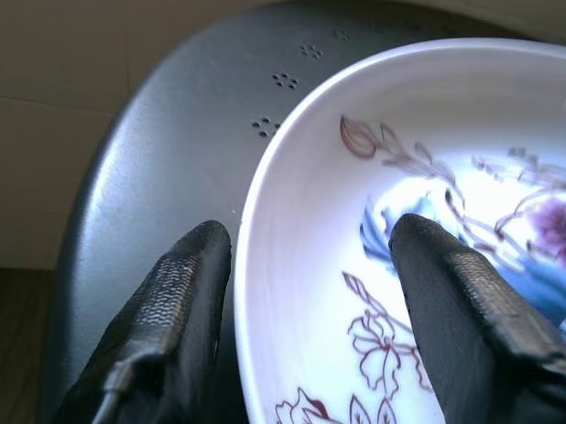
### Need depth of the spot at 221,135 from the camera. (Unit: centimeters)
16.6 centimeters

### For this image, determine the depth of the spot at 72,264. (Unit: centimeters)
11.4 centimeters

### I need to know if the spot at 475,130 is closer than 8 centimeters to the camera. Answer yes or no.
No

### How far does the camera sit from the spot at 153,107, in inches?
6.7 inches

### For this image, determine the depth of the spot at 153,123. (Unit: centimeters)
16.3 centimeters

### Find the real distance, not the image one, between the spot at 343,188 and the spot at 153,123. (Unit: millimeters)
89 millimeters

